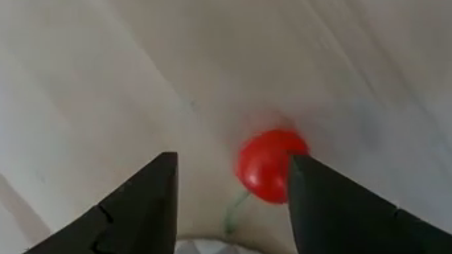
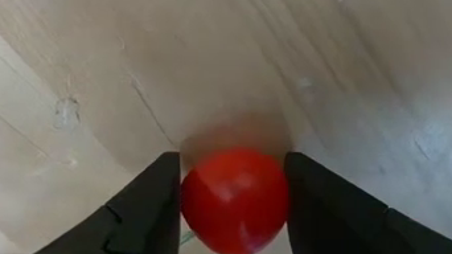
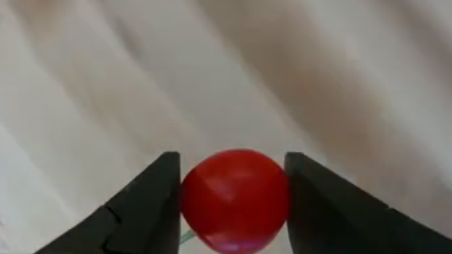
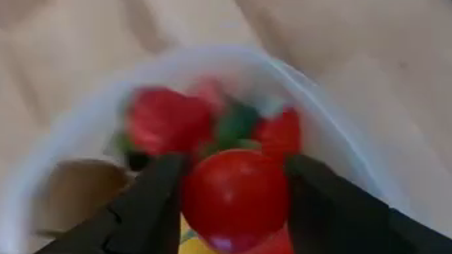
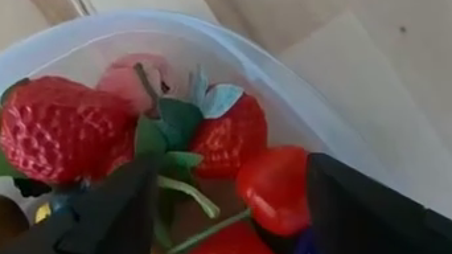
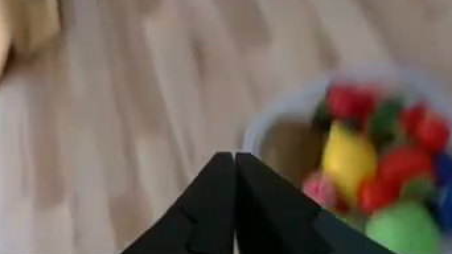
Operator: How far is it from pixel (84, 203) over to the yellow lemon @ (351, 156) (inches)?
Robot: Roughly 10.2 inches.
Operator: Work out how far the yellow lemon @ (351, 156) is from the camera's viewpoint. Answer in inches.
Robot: Roughly 13.0 inches.
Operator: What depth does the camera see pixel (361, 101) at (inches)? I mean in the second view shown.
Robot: Roughly 3.9 inches.
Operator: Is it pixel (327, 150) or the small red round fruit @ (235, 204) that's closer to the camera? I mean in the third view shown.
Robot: The small red round fruit @ (235, 204).
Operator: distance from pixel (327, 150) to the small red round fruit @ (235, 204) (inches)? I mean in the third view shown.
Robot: Roughly 5.4 inches.
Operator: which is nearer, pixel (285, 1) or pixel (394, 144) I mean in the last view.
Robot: Pixel (394, 144).
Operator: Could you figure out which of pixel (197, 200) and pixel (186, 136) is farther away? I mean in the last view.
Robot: Pixel (186, 136).
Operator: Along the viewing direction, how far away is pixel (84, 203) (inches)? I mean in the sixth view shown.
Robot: Roughly 16.8 inches.
